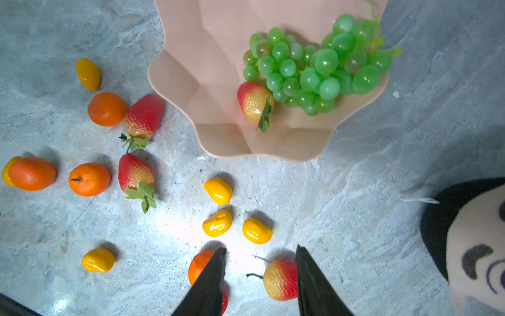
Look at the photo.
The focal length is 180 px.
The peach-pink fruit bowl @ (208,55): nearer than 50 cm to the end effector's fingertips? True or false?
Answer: True
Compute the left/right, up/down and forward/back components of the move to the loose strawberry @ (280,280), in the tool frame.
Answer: 2.6 cm right, then 12.9 cm down, then 6.5 cm forward
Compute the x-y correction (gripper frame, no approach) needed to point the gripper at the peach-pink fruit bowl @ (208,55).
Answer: 6.7 cm left, then 9.5 cm up
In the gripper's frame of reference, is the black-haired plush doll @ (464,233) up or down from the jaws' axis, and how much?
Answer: 4.1 cm down
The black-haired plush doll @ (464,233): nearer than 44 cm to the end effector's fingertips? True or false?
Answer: True
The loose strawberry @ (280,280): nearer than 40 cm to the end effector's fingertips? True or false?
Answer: True
